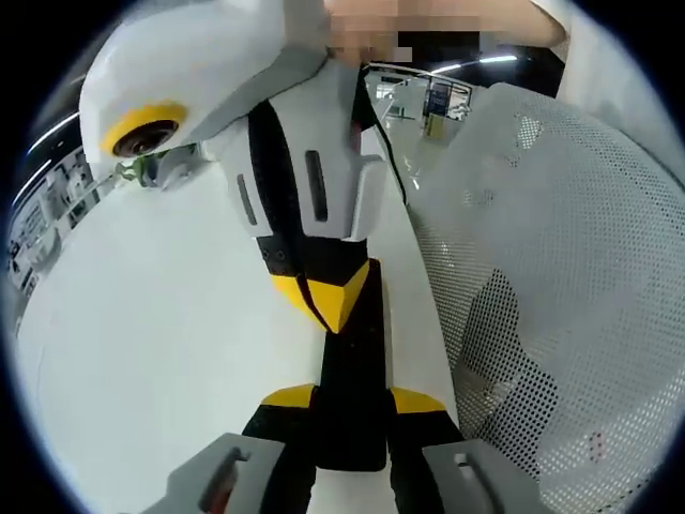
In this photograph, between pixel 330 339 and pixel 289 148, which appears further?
pixel 330 339

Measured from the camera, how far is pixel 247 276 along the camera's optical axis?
7.49 inches

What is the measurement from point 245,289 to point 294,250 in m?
0.100

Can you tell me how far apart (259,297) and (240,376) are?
2.72 inches

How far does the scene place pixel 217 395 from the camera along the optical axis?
11.4 cm

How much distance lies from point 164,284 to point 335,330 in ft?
0.638

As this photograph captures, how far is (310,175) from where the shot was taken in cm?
7.5

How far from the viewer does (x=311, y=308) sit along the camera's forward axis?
0.404 ft

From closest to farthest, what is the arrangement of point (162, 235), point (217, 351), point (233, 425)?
point (233, 425)
point (217, 351)
point (162, 235)

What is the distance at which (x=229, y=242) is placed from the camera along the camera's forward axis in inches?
8.83

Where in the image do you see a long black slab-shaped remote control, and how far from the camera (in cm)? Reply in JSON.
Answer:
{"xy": [353, 375], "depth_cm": 11.4}

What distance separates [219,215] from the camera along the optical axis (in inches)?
10.43

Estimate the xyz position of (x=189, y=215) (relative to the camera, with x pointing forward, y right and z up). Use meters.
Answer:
(0.268, -0.248, 0.089)

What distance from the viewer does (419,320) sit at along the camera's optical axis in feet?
0.540

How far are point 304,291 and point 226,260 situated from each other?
137 mm

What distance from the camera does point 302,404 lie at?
0.080m

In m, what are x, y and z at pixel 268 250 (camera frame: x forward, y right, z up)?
(0.110, -0.044, 0.012)

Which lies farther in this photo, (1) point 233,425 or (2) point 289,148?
(1) point 233,425

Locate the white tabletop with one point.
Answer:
(139, 353)
